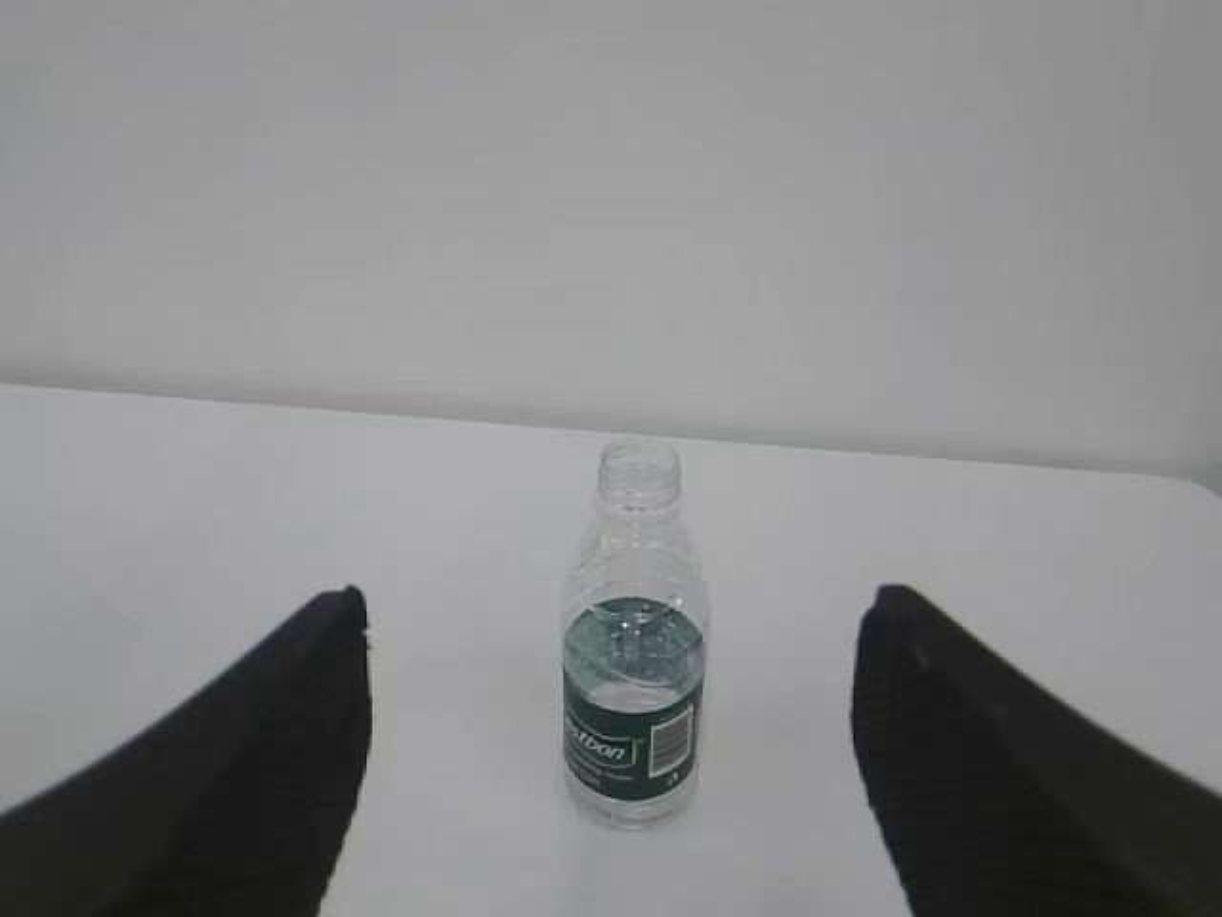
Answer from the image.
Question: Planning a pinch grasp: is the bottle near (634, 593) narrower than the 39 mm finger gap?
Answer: No.

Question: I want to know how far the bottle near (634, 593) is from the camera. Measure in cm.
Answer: 34

